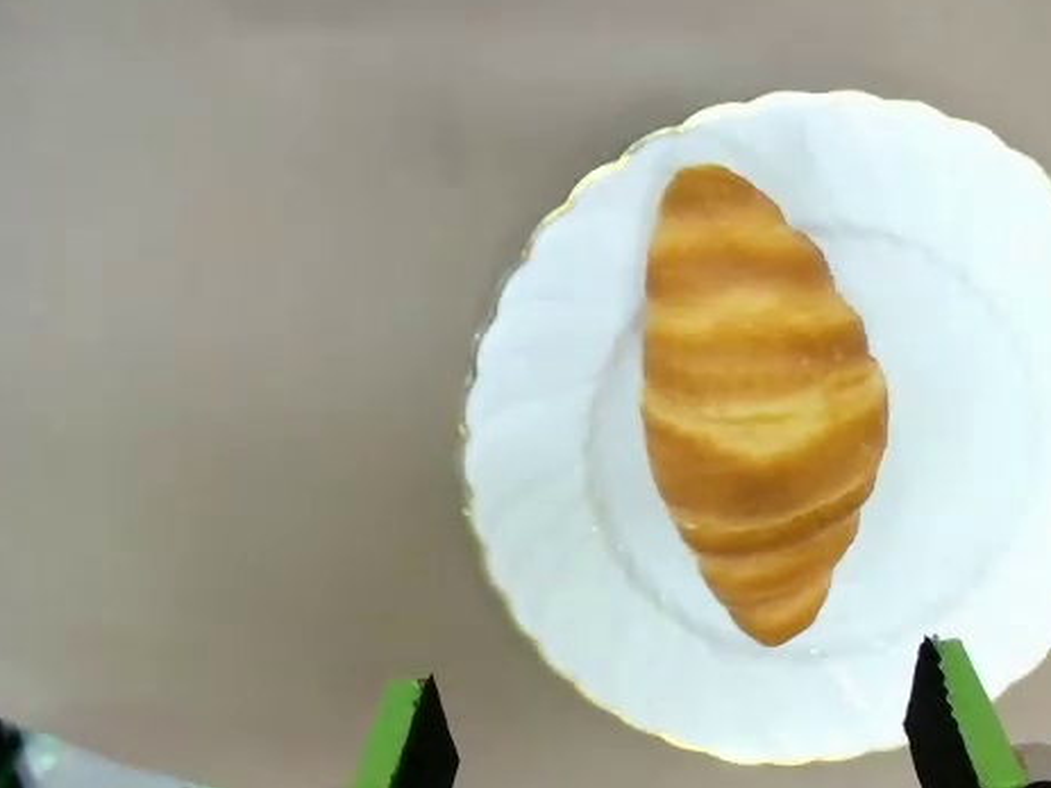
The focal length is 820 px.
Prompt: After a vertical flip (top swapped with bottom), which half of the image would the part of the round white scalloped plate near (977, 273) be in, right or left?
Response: right

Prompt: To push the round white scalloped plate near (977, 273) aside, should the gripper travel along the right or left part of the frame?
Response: right

